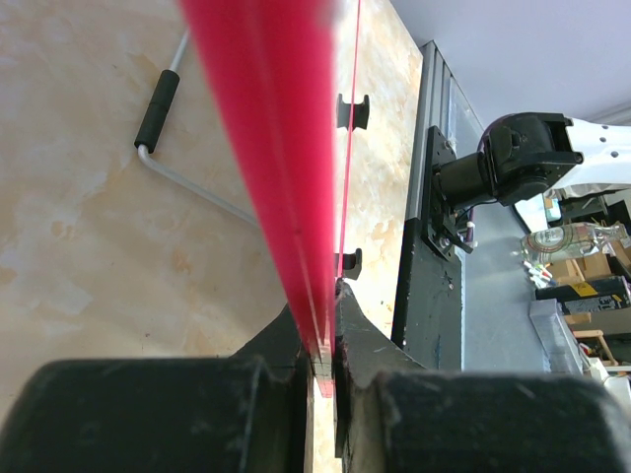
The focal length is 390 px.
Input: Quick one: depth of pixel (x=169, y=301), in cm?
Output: 19.8
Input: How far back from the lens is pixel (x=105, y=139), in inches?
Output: 7.6
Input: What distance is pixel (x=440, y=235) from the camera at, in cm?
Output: 45.4
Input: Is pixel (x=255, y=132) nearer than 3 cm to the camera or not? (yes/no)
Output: No
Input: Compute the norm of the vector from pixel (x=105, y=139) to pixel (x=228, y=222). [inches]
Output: 3.2
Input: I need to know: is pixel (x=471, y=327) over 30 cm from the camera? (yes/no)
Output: Yes
